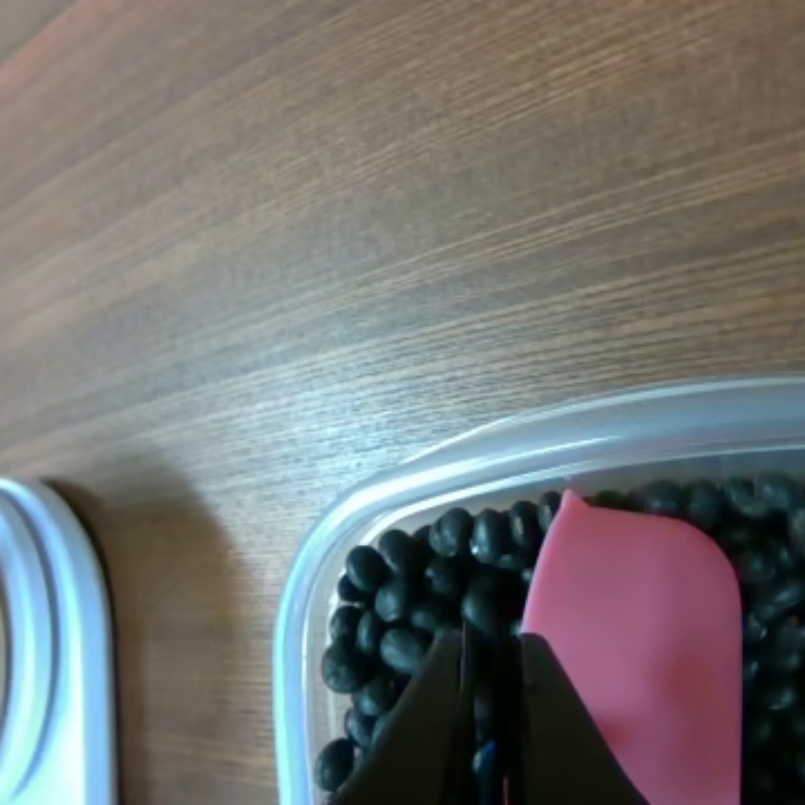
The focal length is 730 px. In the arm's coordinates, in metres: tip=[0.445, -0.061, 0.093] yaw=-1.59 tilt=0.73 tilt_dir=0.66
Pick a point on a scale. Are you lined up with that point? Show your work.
Scale: at (50, 768)
Where the gripper would land if it went straight down: (696, 581)
Gap right in the image ≈ -0.251 m
Gap up in the image ≈ -0.089 m
Image right, in the arm's axes = (cos(yaw), sin(yaw)) = (cos(-1.59), sin(-1.59)) = (-0.019, -1.000)
Image up, in the arm's axes = (-sin(yaw), cos(yaw)) = (1.000, -0.019)
Move = gap right · image right + gap up · image up = -0.251 · (-0.019, -1.000) + (-0.089) · (1.000, -0.019) = (-0.084, 0.253) m
Goal = tip + move = (0.445, -0.061) + (-0.084, 0.253) = (0.361, 0.192) m
Distance to move = √((-0.084)² + 0.253²) = 0.267 m
Lined up (within 0.02 m)? 0.267 ≥ 0.02, so no
